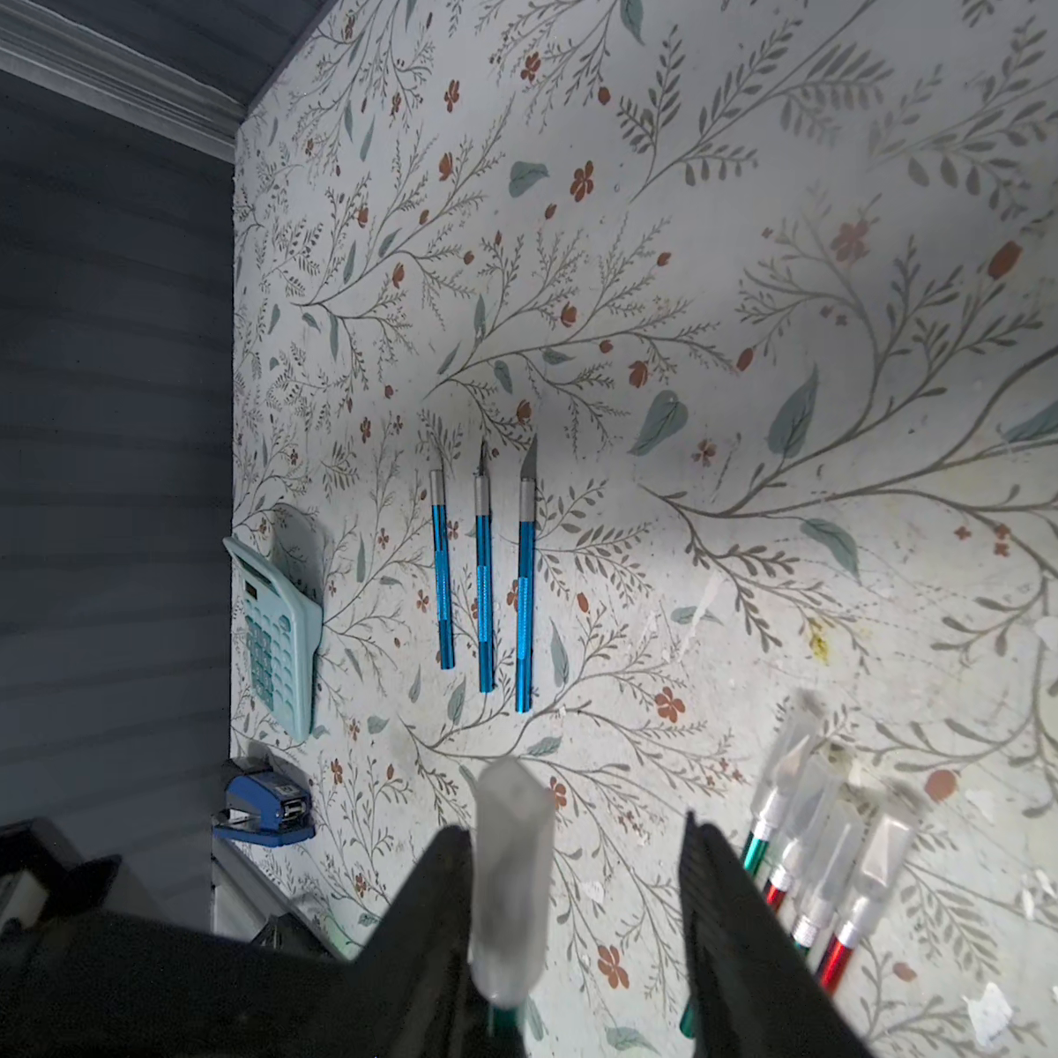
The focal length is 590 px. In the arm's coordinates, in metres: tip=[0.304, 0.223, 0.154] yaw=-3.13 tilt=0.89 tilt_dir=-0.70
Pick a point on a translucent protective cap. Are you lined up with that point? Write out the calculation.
Translucent protective cap: at (802, 729)
Going straight down, the gripper lands at: (588, 857)
Offset right in the image ≈ -0.023 m, ignoring height (the point only appears right of the landing spot because of the viewpoint)
Offset up in the image ≈ -0.011 m, ignoring height (the point only appears above the landing spot because of the viewpoint)
Image right, in the arm's axes = (cos(yaw), sin(yaw)) = (cos(-3.13), sin(-3.13)) = (-1.000, -0.012)
Image up, in the arm's axes = (-sin(yaw), cos(yaw)) = (0.012, -1.000)
Move = offset right × image right + offset up × image up = -0.023 × (-1.000, -0.012) + (-0.011) × (0.012, -1.000) = (0.023, 0.011) m
New position = tip + move = (0.304, 0.223) + (0.023, 0.011) = (0.327, 0.234) m
Length of the move = √(0.023² + 0.011²) = 0.025 m
Lined up (within 0.02 m)? 0.025 ≥ 0.02, so no
